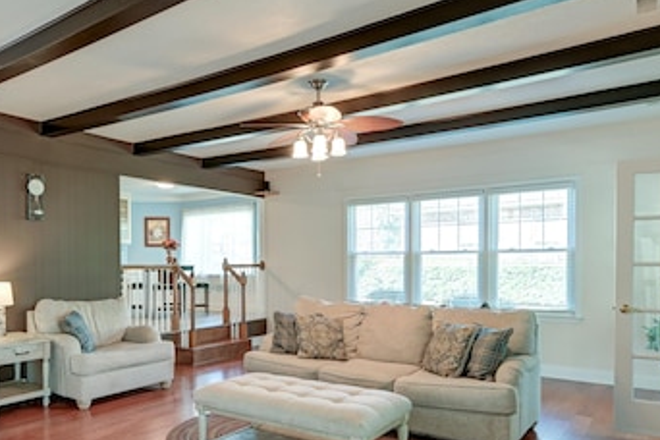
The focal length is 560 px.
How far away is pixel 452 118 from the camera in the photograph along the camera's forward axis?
19.0 feet

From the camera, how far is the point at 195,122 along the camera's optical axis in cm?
557

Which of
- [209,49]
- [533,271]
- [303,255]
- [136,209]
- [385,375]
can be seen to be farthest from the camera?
[136,209]

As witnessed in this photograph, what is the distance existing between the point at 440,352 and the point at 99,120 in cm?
358

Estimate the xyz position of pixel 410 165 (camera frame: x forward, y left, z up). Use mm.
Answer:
(7390, -971, 688)

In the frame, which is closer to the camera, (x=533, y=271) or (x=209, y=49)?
(x=209, y=49)

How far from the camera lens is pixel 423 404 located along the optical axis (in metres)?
4.06

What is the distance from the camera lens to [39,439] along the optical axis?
3858 mm

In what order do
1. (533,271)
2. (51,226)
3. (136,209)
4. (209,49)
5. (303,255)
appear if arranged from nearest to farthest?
(209,49), (51,226), (533,271), (303,255), (136,209)

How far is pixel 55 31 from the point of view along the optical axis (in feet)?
9.97

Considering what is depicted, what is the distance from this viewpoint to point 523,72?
4102 mm

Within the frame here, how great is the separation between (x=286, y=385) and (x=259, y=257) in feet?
16.1

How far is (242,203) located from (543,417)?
6.79m

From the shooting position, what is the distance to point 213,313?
9723mm

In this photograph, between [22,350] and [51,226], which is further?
[51,226]

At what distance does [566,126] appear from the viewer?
20.9 ft

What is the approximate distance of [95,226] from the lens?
6.07m

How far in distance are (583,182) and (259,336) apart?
14.9ft

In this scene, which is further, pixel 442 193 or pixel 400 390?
pixel 442 193

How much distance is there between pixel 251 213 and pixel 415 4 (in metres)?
7.49

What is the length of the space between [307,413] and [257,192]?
551cm

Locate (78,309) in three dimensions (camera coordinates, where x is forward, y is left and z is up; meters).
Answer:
(5.33, 2.55, -0.91)

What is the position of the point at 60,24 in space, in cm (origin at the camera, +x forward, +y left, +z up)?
(301, 152, 110)
